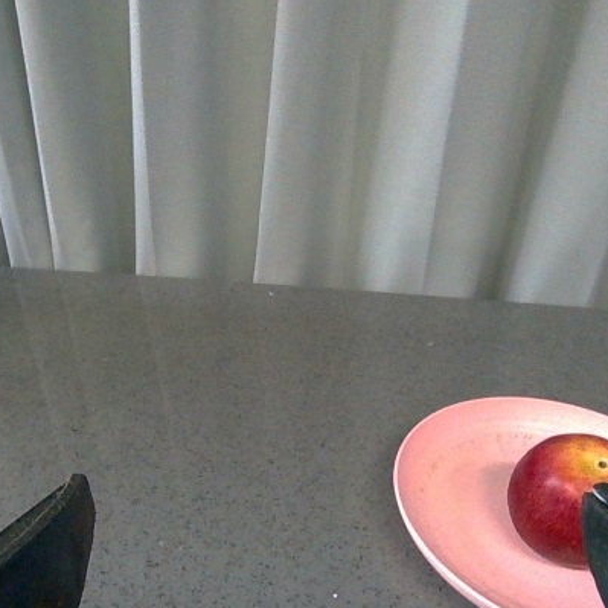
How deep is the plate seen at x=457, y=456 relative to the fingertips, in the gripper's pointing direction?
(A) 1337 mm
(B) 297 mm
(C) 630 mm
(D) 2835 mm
B
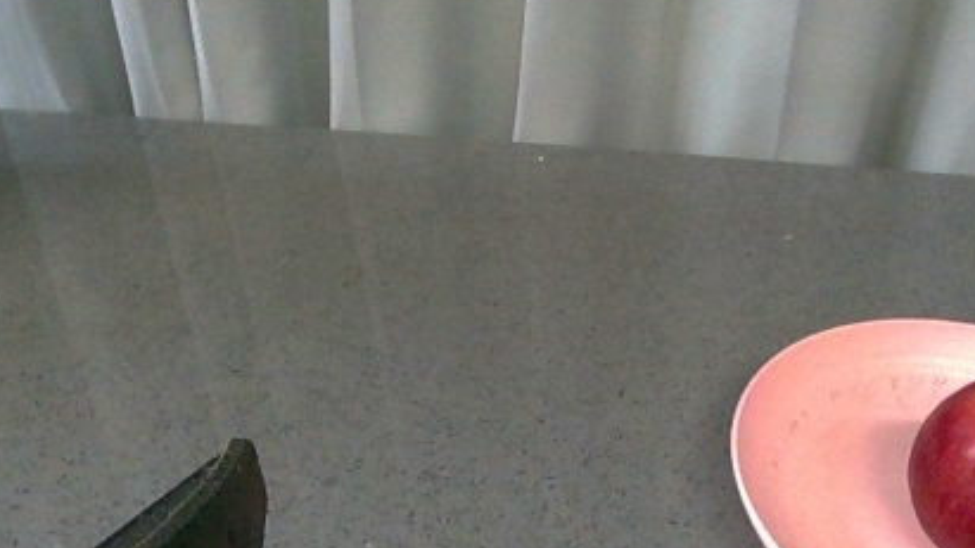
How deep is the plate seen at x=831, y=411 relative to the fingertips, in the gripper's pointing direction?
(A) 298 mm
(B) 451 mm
A
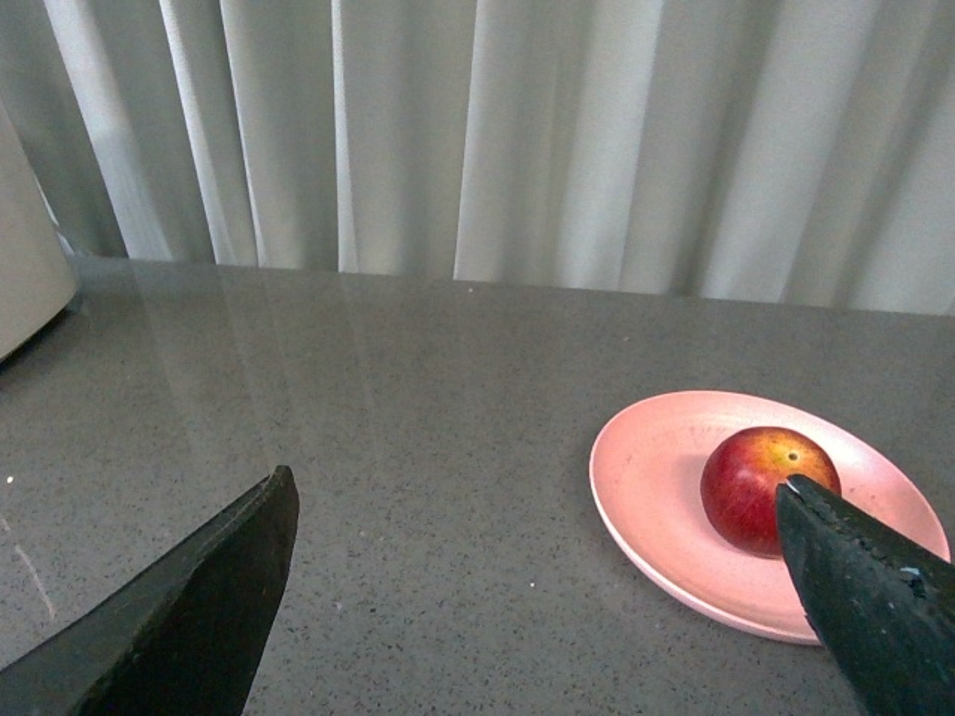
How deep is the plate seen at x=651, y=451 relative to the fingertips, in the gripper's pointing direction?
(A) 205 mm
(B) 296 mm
B
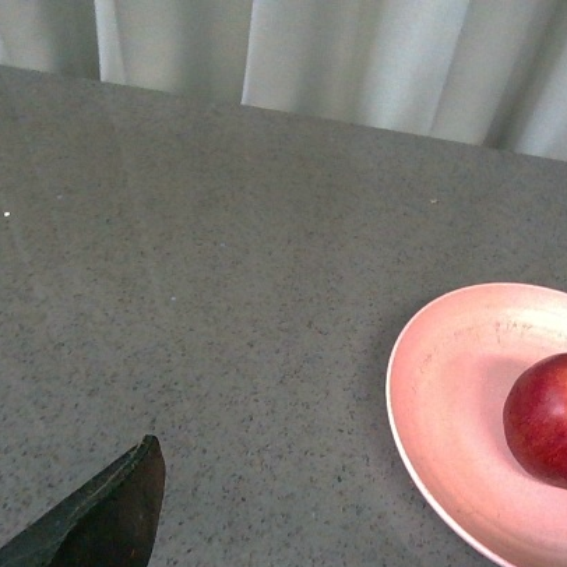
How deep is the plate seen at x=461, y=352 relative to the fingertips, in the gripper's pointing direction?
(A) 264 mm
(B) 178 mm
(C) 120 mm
A
